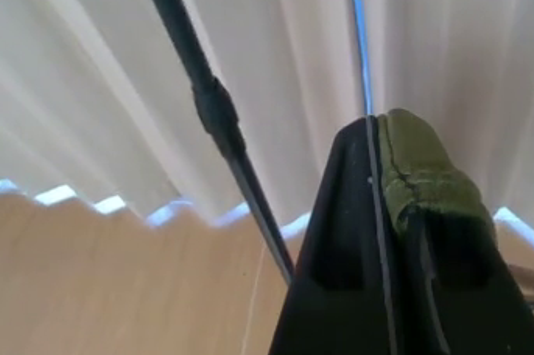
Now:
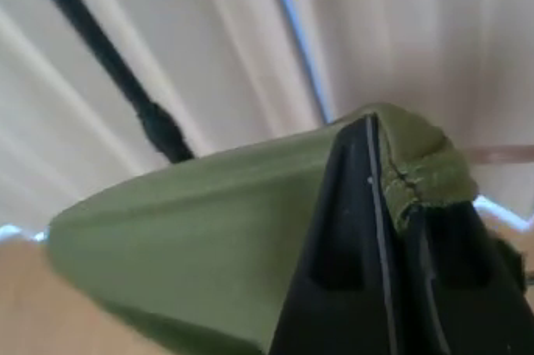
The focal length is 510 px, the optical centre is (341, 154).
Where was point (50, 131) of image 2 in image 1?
[71, 89]
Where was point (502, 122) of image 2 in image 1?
out of view
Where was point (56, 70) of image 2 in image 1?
[91, 26]
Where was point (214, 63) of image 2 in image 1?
[260, 40]
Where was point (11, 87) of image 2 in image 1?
[38, 38]
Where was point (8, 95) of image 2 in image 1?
[33, 46]
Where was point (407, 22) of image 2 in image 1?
[478, 24]
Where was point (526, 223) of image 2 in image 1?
out of view
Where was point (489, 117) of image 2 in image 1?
out of view
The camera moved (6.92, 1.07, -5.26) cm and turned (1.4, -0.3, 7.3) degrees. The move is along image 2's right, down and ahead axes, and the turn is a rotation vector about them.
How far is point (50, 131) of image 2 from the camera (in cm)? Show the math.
Match in image 1: (71, 89)
Lens distortion: small
With the camera's turn undone = (71, 89) rotated by (-1.4, 0.3, -7.3) degrees = (70, 136)
Parallax in x = 70 - 50 = 20 px
Pixels from centre = 70 - 341 = -271 px
Depth = (focal length · move right - pixels from centre · move ahead) / parallax = (510 · 6.92 - (-271) · (-5.26)) / 20 = (3529.2 - 1425.46) / 20 = 2103.74 / 20 = 105.2 cm
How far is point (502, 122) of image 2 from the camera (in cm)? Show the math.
Match in image 1: out of view, so can't triangulate
Estimated depth ≈ 95.6 cm
